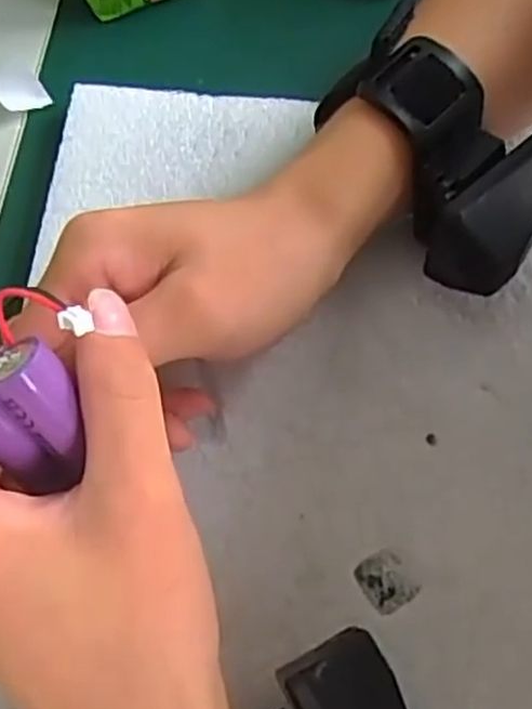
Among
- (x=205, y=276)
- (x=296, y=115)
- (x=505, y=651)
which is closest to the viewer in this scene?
(x=205, y=276)

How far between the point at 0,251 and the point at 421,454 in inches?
7.03

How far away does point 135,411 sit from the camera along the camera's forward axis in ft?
0.654

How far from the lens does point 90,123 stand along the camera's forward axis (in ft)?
1.094

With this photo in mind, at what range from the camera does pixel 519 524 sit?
28.2 cm

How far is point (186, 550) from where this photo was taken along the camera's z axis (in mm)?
201

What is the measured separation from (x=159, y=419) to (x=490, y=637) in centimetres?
13.4

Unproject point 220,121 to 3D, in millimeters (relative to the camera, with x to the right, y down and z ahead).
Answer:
(-20, -99, 340)

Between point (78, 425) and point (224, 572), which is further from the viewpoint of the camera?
point (224, 572)

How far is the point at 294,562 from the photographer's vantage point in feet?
0.887

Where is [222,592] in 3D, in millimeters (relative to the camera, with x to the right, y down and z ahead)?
(-15, 75, 263)

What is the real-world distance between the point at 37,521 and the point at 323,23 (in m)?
0.296

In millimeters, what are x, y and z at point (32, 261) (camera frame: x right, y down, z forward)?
(-91, -36, 311)

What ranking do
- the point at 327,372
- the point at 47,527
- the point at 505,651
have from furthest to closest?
the point at 327,372
the point at 505,651
the point at 47,527

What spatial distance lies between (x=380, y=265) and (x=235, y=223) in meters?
0.085

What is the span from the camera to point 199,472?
280 mm

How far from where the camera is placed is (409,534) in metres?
0.279

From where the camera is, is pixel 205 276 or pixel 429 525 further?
pixel 429 525

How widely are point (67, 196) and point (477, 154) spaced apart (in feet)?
0.515

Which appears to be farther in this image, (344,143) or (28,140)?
(28,140)

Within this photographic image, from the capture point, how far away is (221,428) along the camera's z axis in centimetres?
28.7

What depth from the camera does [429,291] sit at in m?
0.313

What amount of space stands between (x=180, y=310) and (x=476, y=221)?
0.115 metres
